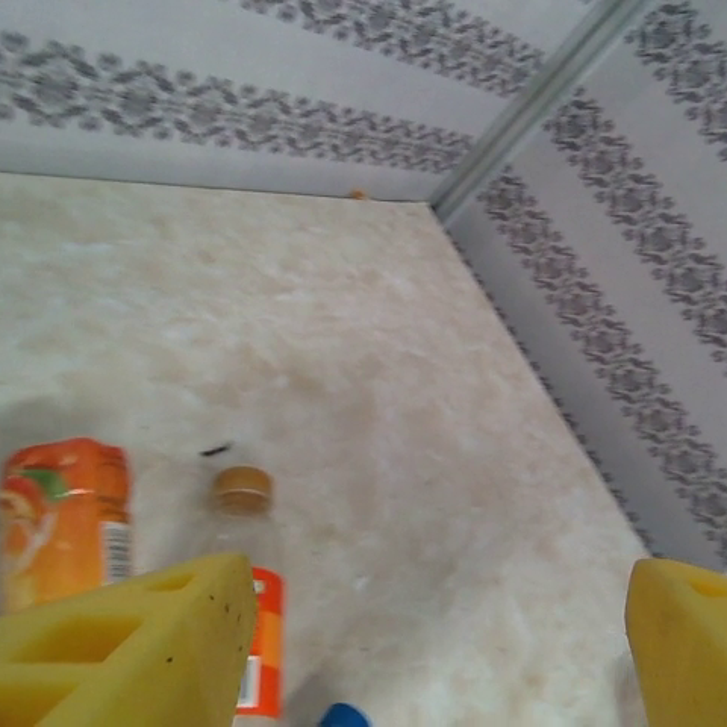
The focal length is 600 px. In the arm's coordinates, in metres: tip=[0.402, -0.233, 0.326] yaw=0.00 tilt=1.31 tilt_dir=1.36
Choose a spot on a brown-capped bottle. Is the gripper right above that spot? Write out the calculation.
Brown-capped bottle: at (267, 642)
Going straight down, the gripper lands: below the picture
Gap right in the picture ≈ 0.074 m
Gap up in the picture ≈ 0.078 m
Picture right, in the arm's axes = (cos(yaw), sin(yaw)) = (cos(0.00), sin(0.00)) = (1.000, 0.000)
Picture up, in the arm's axes = (-sin(yaw), cos(yaw)) = (0.000, 1.000)
Move = gap right × picture right + gap up × picture up = 0.074 × (1.000, 0.000) + 0.078 × (0.000, 1.000) = (0.074, 0.078) m
Target = tip + move = (0.402, -0.233) + (0.074, 0.078) = (0.476, -0.155) m
Length of the move = √(0.074² + 0.078²) = 0.108 m
Lined up (within 0.02 m)? 0.108 ≥ 0.02, so no
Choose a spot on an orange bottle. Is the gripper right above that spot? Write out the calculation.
Orange bottle: at (61, 515)
Going straight down, the gripper lands: below the picture
Gap right in the picture ≈ -0.044 m
Gap up in the picture ≈ 0.110 m
Picture right, in the arm's axes = (cos(yaw), sin(yaw)) = (cos(0.00), sin(0.00)) = (1.000, 0.000)
Picture up, in the arm's axes = (-sin(yaw), cos(yaw)) = (0.000, 1.000)
Move = gap right × picture right + gap up × picture up = -0.044 × (1.000, 0.000) + 0.110 × (0.000, 1.000) = (-0.044, 0.110) m
Target = tip + move = (0.402, -0.233) + (-0.044, 0.110) = (0.358, -0.123) m
Length of the move = √((-0.044)² + 0.110²) = 0.118 m
Lined up (within 0.02 m)? 0.118 ≥ 0.02, so no
